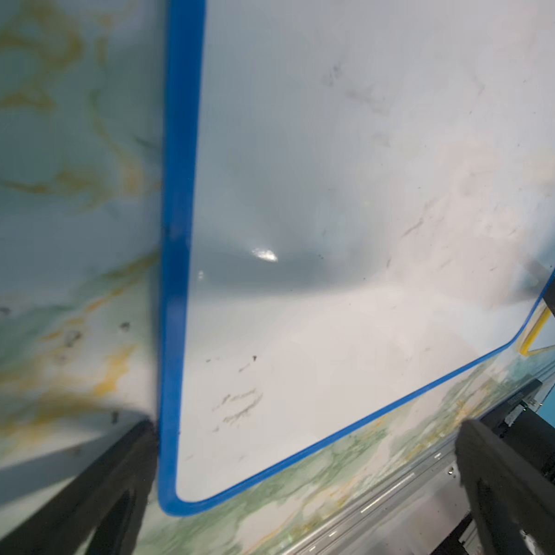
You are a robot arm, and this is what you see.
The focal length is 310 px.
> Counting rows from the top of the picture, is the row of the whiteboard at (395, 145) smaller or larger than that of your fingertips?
smaller
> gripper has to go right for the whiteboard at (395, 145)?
yep
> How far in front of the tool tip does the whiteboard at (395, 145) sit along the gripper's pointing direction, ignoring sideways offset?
0.043 metres
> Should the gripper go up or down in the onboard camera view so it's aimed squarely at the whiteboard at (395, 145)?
up
